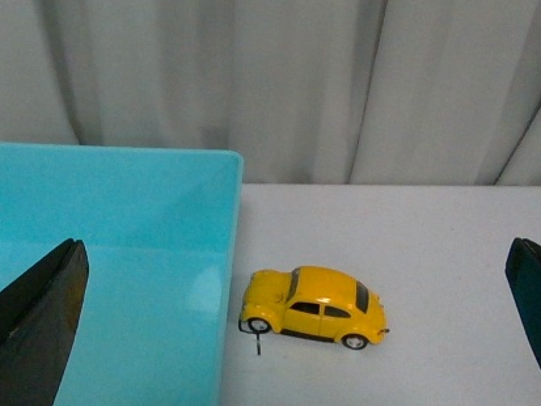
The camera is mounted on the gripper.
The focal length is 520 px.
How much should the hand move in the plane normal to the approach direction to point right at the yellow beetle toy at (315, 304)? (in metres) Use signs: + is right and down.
[0.043, 0.220]
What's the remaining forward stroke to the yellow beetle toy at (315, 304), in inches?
7.2
